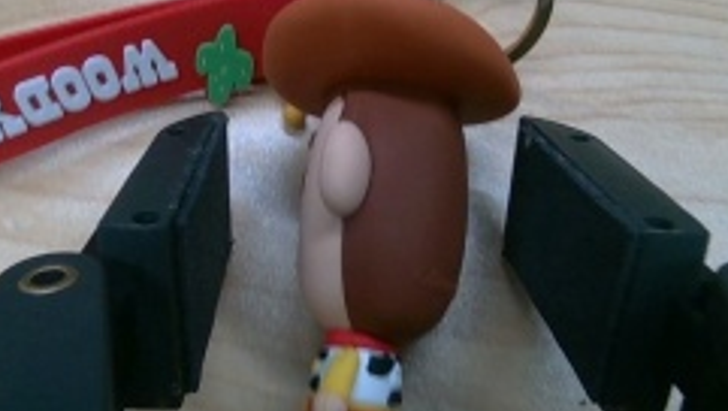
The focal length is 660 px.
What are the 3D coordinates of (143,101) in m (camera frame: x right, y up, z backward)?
(-0.038, 0.018, -0.110)

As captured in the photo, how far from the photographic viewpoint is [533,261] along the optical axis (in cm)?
9.3

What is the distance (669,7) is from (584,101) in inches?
1.20

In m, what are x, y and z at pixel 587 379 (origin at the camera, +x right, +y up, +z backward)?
(0.026, -0.020, -0.080)

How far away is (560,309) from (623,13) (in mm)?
75

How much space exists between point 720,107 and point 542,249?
6.1 cm

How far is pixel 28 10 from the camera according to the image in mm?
122

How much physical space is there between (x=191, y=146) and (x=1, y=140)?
4.1 cm

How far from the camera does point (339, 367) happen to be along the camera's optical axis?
0.279ft

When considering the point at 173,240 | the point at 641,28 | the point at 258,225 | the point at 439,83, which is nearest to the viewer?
the point at 173,240

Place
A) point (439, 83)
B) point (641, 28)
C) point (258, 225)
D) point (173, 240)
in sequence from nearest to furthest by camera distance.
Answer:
1. point (173, 240)
2. point (439, 83)
3. point (258, 225)
4. point (641, 28)

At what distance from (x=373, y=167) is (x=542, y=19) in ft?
0.164

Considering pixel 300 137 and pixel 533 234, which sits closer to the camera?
pixel 533 234

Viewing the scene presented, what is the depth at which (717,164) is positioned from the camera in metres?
0.121

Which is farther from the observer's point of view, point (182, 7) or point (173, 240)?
point (182, 7)

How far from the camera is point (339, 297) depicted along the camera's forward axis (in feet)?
0.278

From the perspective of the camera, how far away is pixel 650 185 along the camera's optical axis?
79 millimetres

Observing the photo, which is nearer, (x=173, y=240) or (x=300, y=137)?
(x=173, y=240)

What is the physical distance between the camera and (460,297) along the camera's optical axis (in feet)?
0.356

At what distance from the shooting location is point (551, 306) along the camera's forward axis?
8.8 centimetres

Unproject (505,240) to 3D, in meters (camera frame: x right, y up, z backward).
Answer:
(0.023, -0.005, -0.111)

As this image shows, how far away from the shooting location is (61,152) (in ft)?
0.367

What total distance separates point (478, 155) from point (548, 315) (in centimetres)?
3.7
